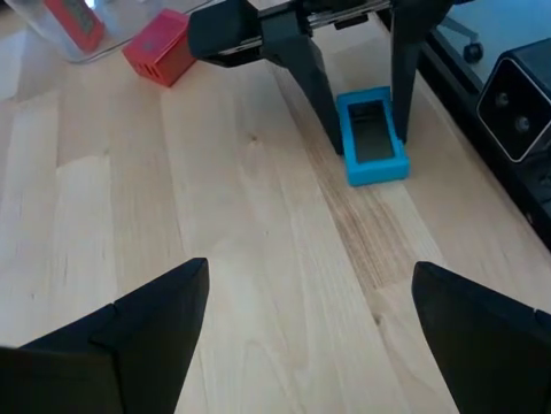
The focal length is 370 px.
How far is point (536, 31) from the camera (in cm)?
25.6
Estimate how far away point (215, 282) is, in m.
0.22
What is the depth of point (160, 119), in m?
0.30
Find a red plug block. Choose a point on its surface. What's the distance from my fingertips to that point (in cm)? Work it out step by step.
Where the fingertips would meet: pixel (308, 275), depth ≈ 11.0 cm
Red plug block: pixel (160, 58), depth ≈ 29.3 cm
Ahead = object depth − fingertip depth = 29.3 − 11.0 = 18.3 cm
Right of the fingertips ≈ -10.0 cm
Down from the fingertips ≈ -14.0 cm
Total distance = √(ahead² + right² + down²) = √(18.3² + (-10.0)² + (-14.0)²) = 25.1 cm
